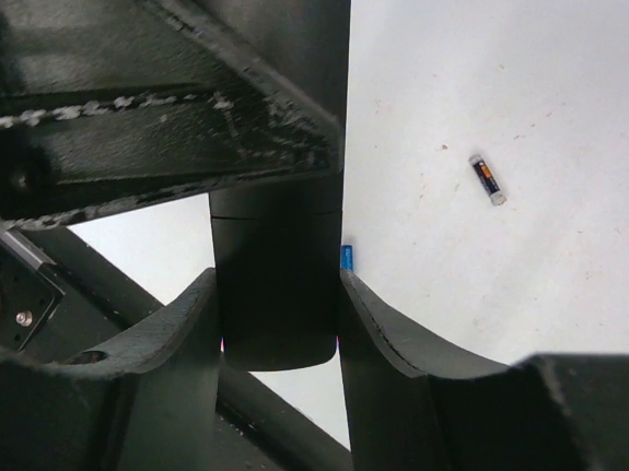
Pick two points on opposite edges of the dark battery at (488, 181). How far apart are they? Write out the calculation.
Real span ≈ 4.6 cm
Edges: (473, 155), (501, 203)
Apparent span = √((501 − 473)² + (203 − 155)²) = 56 px
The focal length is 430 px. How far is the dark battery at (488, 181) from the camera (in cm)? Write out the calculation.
Distance = focal length × real span ÷ apparent span = 430 × 4.6 ÷ 56 = 35.3 cm
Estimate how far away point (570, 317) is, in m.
0.313
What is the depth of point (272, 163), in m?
0.100
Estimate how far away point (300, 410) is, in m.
0.344
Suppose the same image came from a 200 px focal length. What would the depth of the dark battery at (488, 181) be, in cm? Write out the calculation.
Distance = focal length × real span ÷ apparent span = 200 × 4.6 ÷ 56 = 16.4 cm
